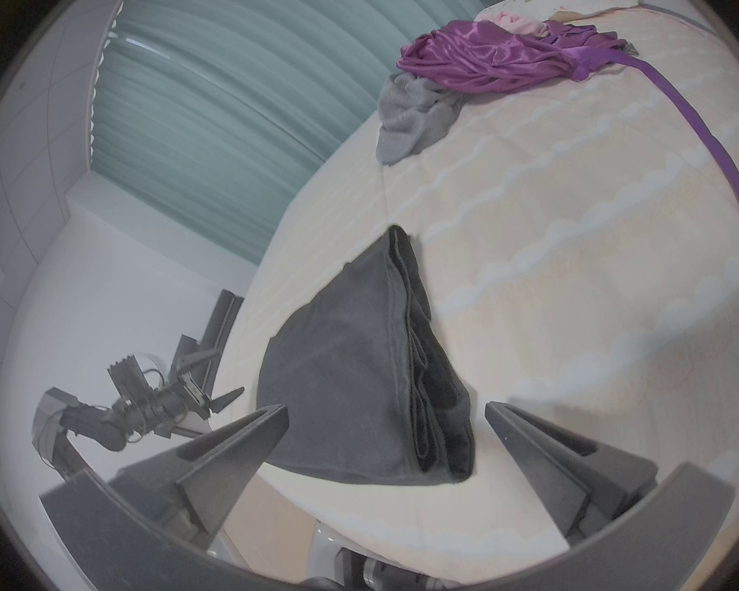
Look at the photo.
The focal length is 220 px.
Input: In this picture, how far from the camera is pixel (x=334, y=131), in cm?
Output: That's 131.2cm.
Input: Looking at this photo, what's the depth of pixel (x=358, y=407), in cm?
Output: 13.6cm, roughly.
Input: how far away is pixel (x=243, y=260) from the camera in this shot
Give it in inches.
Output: Estimated at 96.2in.
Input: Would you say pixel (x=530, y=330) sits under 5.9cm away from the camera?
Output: no
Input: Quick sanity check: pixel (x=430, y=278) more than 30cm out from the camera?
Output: no
